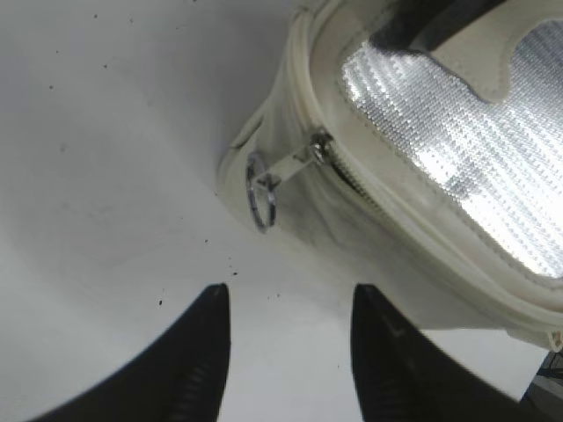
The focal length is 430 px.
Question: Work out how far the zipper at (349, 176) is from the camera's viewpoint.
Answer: Depth: 13.1 centimetres.

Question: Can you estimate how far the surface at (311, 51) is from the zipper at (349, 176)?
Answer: About 4.1 centimetres apart.

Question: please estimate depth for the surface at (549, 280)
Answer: Maybe 14.7 centimetres.

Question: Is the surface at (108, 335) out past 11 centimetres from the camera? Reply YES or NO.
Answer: YES

